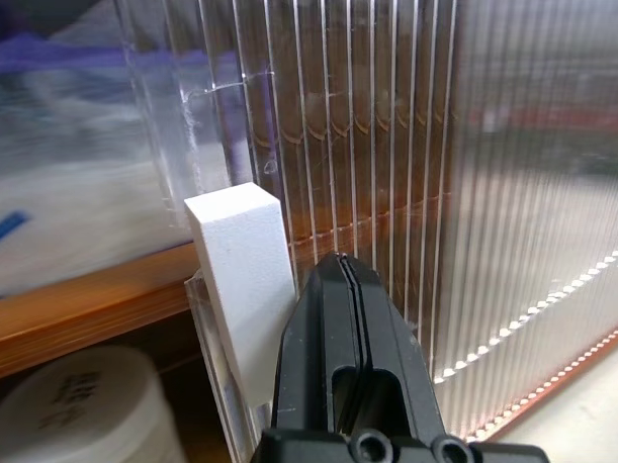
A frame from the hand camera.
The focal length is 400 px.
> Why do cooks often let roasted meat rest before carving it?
So it keeps more juices
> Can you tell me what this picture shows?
A black gripper is pointed at a clear ribbed plastic panel with a white block-like piece on its edge, beside a wooden shelf holding a plastic bag and a white-lidded container.
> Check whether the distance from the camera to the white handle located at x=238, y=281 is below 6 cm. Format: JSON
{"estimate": false}
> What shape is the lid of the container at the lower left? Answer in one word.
Round
